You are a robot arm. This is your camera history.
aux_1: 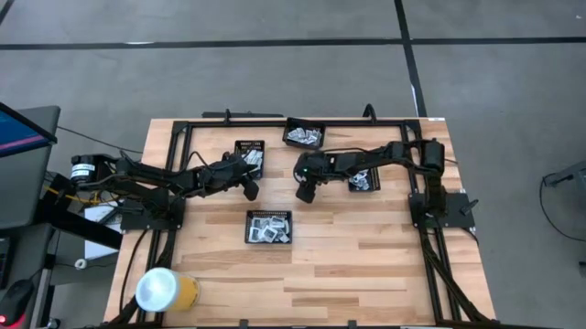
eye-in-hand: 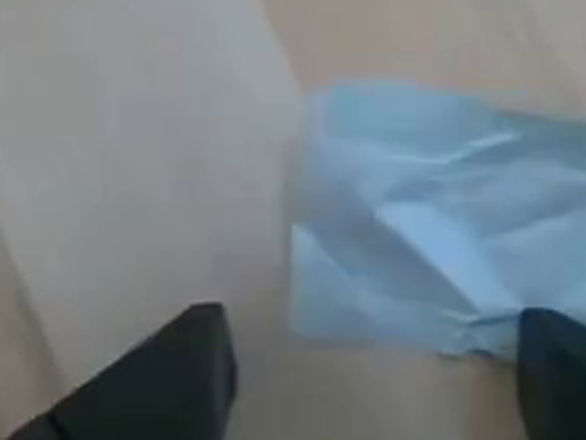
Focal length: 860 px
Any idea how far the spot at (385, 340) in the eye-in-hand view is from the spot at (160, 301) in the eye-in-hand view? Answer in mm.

~27 mm

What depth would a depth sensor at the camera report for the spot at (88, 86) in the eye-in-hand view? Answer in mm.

~104 mm

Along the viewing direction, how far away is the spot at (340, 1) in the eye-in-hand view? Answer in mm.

~106 mm

